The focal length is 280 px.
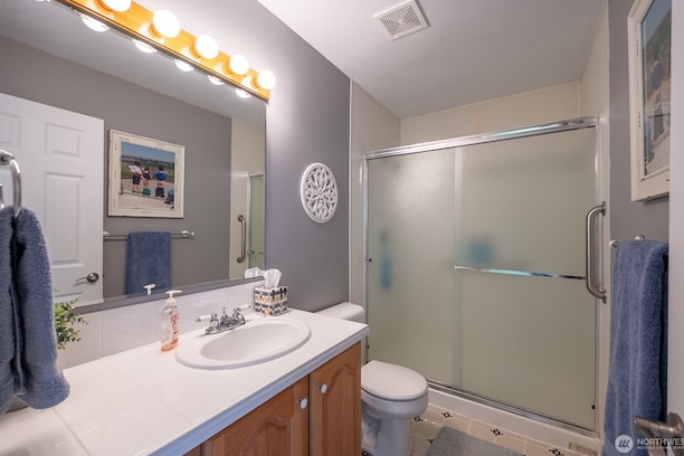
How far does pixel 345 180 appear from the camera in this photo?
2076 millimetres

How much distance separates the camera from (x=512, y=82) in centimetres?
213

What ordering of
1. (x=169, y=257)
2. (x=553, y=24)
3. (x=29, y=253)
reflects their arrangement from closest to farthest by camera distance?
(x=29, y=253)
(x=169, y=257)
(x=553, y=24)

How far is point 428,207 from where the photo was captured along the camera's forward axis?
2.10m

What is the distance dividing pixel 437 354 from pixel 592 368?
88 centimetres

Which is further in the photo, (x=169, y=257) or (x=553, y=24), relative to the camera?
(x=553, y=24)

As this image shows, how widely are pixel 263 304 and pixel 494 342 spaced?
5.08 feet

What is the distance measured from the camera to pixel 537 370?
177 centimetres

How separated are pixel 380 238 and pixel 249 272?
117 centimetres

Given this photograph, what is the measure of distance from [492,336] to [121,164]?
2212 millimetres

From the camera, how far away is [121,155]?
0.99 meters

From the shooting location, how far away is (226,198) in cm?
133

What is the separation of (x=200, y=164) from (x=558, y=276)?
2035 mm

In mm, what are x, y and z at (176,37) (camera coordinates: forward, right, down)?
(1109, -648, -745)

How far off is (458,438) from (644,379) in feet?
4.92

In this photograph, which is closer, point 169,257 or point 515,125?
point 169,257

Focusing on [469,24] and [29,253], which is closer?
[29,253]

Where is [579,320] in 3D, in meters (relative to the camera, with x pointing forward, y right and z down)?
(1.63, 1.38, 0.53)

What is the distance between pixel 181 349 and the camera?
0.98m

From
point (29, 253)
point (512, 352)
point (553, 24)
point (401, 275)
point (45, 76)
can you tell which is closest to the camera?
point (29, 253)

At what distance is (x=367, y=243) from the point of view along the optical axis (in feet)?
7.61

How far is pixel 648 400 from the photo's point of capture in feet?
1.79

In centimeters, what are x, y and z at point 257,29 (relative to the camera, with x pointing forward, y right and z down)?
(144, -43, -101)
